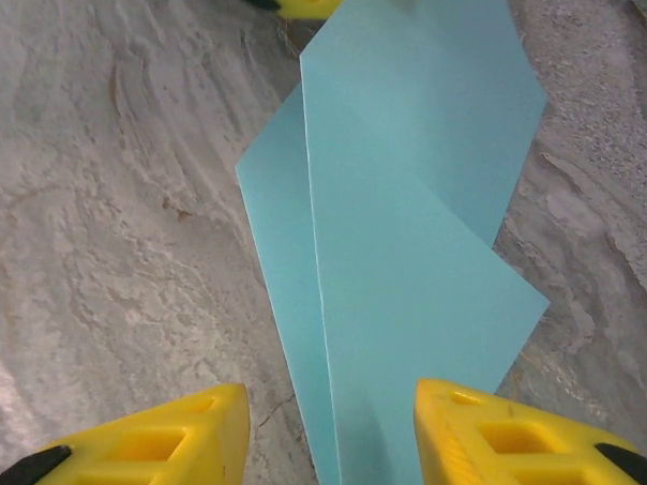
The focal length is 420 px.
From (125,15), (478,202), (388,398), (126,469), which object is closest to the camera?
(126,469)

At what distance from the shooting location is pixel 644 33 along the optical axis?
204 mm

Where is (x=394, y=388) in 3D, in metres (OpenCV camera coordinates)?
(0.022, 0.045, 0.129)

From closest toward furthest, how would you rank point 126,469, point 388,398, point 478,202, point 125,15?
point 126,469, point 388,398, point 478,202, point 125,15

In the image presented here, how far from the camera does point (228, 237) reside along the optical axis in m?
0.148

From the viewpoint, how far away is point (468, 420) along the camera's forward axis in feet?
0.233

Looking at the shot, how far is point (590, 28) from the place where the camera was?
203 mm

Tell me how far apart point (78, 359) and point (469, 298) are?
0.127 metres

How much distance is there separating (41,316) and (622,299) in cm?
20.0

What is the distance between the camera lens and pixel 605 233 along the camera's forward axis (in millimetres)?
160

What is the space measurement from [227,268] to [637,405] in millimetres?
145

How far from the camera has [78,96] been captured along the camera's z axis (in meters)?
0.164

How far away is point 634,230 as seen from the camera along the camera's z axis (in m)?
0.162

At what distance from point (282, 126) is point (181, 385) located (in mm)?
101

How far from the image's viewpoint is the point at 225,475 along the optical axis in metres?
0.075

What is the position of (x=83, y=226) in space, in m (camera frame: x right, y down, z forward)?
(-0.083, -0.006, 0.145)

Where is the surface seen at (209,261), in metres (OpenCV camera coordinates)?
(-0.039, 0.007, 0.144)

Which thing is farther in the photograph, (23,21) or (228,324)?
(23,21)

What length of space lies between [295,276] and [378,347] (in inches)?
1.44

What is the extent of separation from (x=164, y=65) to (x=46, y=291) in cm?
10.0

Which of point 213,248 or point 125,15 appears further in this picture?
point 125,15

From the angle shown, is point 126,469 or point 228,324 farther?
point 228,324

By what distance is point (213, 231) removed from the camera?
0.485 feet
